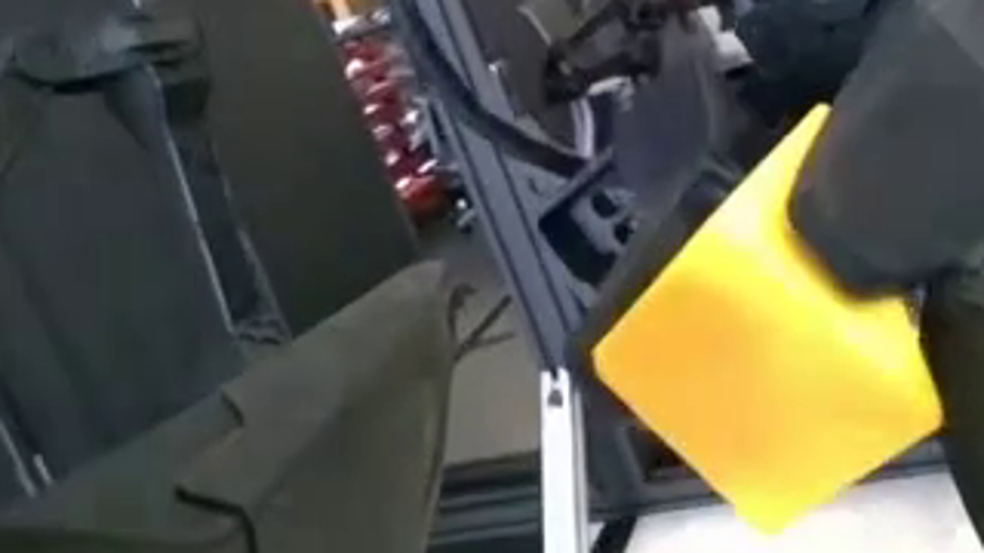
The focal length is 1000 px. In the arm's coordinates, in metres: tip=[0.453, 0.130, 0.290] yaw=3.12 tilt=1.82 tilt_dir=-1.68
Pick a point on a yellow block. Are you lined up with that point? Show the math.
Yellow block: pixel (773, 348)
Where the gripper would land, going straight down: (743, 494)
Offset right in the picture ≈ 0.008 m
Offset up in the picture ≈ -0.004 m
Picture right, in the arm's axes = (cos(yaw), sin(yaw)) = (cos(3.12), sin(3.12)) = (-1.000, 0.022)
Picture up, in the arm's axes = (-sin(yaw), cos(yaw)) = (-0.022, -1.000)
Move = offset right * picture right + offset up * picture up = 0.008 * (-1.000, 0.022) + (-0.004) * (-0.022, -1.000) = (-0.008, 0.004) m
Target = tip + move = (0.453, 0.130) + (-0.008, 0.004) = (0.445, 0.134) m
Distance to move = sqrt((-0.008)^2 + 0.004^2) = 0.009 m
Lined up (within 0.02 m)? 0.009 < 0.02, so yes
